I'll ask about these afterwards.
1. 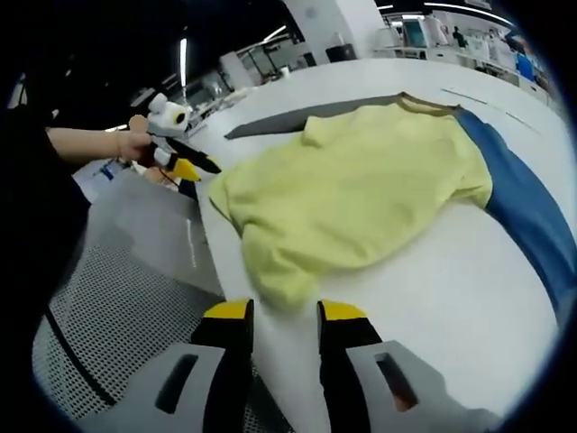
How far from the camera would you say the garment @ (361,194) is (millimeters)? around 161 mm
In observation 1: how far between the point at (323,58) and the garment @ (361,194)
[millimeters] around 3445 mm
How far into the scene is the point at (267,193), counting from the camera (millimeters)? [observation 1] around 201 mm
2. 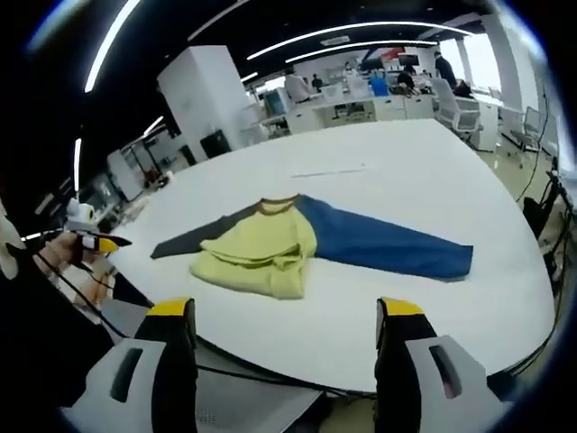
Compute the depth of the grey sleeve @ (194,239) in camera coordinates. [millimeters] around 571 mm
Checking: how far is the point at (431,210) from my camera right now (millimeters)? around 330 mm
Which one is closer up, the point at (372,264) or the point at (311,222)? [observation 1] the point at (372,264)
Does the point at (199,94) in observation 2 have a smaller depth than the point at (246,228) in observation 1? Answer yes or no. no
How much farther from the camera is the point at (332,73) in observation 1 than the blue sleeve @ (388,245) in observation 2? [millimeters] 370 mm
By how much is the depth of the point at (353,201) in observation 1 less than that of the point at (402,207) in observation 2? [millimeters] 214 mm
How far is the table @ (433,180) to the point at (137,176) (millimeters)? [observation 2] around 6797 mm
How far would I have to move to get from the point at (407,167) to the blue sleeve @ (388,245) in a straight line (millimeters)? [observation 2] around 317 mm
